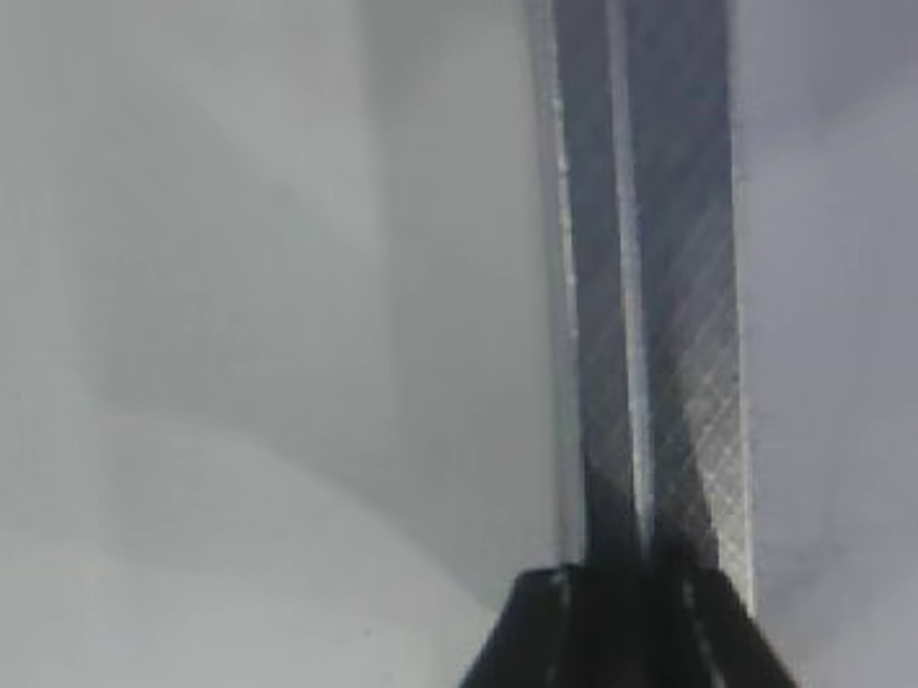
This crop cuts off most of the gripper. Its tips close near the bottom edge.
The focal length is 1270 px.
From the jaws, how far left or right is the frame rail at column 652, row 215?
0.2 cm right.
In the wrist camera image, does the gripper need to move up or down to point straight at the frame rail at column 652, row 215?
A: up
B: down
A
